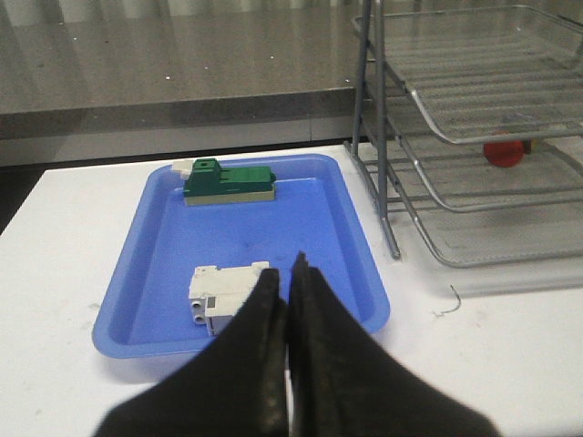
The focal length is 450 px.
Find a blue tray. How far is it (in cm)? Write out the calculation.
Pixel: (144, 319)
Edges: (116, 265), (365, 243)
Apparent size = √((365 - 116)² + (265 - 243)²) = 250 px
Real size ≈ 25.6 cm
Depth = focal length · real size / apparent size = 450 · 25.6 / 250 = 46.1 cm
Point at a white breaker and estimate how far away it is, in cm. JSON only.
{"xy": [219, 290], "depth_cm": 40.8}
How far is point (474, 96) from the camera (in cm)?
46.3
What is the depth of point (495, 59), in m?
0.561
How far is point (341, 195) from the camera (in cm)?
54.7
